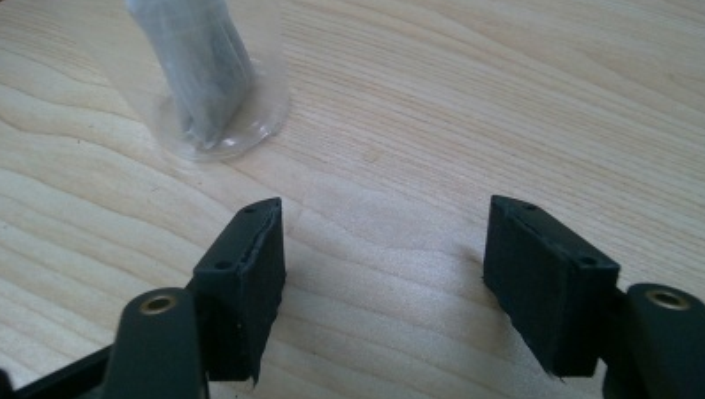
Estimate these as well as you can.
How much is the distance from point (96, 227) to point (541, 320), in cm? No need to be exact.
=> 12
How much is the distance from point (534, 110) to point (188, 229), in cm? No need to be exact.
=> 12
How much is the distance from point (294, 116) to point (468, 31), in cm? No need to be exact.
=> 9
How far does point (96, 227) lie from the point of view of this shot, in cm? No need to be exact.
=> 11
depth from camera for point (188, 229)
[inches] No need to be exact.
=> 4
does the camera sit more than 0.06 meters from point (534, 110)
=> yep
